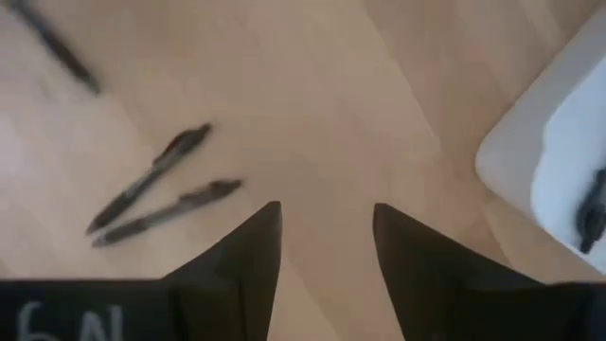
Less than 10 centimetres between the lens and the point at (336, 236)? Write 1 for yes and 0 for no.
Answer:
0
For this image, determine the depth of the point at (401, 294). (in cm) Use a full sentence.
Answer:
The depth of the point at (401, 294) is 8.4 centimetres.
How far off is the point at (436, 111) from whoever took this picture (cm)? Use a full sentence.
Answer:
The point at (436, 111) has a depth from the camera of 20.4 centimetres.
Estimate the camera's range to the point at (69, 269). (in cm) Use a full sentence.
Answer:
Measured from the camera, the point at (69, 269) is 27.3 centimetres away.
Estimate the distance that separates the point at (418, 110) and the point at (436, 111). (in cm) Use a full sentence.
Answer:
The 3D distance between the point at (418, 110) and the point at (436, 111) comes to 1.1 centimetres.
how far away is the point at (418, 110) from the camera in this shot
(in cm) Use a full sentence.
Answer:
The range from the camera to the point at (418, 110) is 20.5 centimetres.
